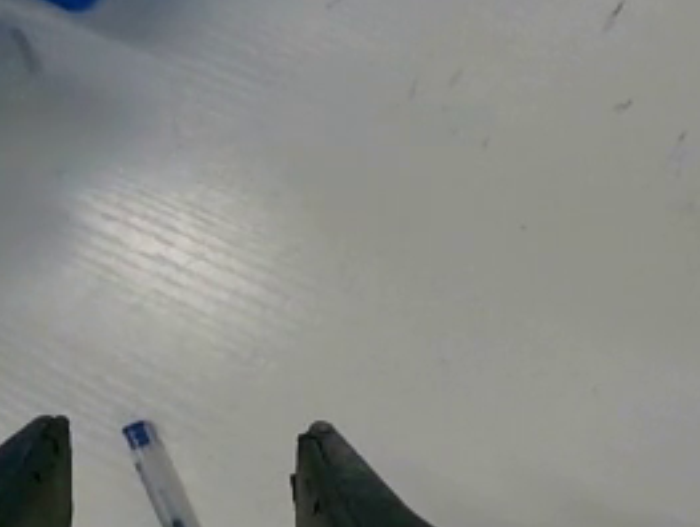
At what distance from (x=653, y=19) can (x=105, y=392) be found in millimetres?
210

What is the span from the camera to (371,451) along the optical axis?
33.2cm

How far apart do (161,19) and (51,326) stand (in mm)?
109

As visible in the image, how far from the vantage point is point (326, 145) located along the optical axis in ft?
1.12

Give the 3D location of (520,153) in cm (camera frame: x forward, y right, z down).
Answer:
(33.8, 5.2, -3.4)

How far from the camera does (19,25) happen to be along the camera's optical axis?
0.35m

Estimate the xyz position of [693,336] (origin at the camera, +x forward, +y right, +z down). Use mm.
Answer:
(329, 103, 22)

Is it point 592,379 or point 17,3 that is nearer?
point 592,379

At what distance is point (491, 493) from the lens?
329 millimetres

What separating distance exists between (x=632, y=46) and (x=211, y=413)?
0.17 meters

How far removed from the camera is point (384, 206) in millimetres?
339

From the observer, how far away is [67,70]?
35.0cm

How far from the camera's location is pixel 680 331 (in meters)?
0.33

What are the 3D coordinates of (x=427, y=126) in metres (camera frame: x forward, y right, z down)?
(0.340, 0.024, -0.043)

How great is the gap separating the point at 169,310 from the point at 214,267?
2.1cm

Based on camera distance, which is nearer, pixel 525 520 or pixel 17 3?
pixel 525 520

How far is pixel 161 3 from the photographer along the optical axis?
350 mm

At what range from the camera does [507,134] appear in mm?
338

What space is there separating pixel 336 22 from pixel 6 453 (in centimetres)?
24.6

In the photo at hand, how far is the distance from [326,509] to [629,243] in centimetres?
24.2
